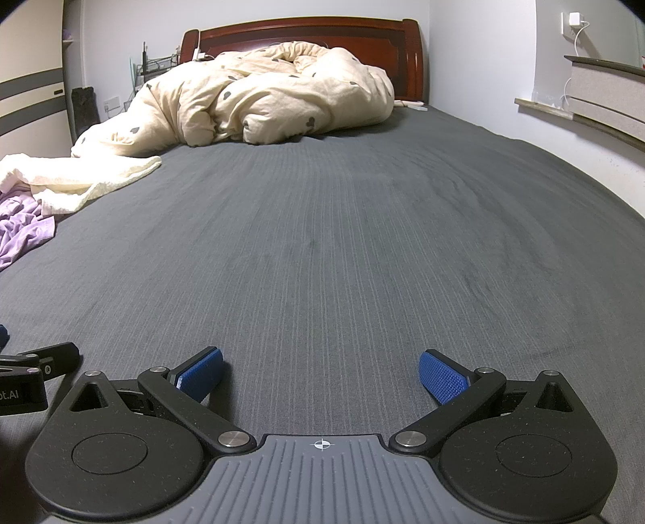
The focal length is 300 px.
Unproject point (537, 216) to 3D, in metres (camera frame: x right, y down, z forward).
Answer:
(0.259, -0.076, 0.291)

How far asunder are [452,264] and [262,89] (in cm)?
51.7

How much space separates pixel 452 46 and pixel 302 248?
1552 millimetres

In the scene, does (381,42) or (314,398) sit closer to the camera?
(314,398)

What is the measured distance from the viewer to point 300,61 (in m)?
0.91

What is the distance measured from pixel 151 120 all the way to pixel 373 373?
2.337ft

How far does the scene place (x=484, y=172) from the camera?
418 mm

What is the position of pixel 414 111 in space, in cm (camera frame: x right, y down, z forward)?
(40.0, -73.4, 112.1)

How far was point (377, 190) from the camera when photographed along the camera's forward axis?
1.111 feet

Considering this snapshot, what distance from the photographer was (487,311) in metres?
0.18

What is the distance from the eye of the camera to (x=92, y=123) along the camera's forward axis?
5.030 feet

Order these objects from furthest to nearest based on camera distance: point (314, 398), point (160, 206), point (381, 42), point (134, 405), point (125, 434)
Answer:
point (381, 42), point (160, 206), point (314, 398), point (134, 405), point (125, 434)

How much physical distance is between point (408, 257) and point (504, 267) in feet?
0.27

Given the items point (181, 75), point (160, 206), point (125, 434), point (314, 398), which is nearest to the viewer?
point (125, 434)

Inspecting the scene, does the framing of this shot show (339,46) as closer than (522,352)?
No

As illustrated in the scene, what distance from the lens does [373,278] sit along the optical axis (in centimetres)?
20.7

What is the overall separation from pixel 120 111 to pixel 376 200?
2.30 meters

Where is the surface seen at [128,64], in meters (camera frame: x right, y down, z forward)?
(-1.359, -1.513, 1.370)

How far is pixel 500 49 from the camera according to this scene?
693 mm

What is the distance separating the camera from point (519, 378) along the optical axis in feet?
0.44

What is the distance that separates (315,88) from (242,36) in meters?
1.39

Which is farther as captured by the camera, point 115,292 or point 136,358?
point 115,292

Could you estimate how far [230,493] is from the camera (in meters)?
0.04
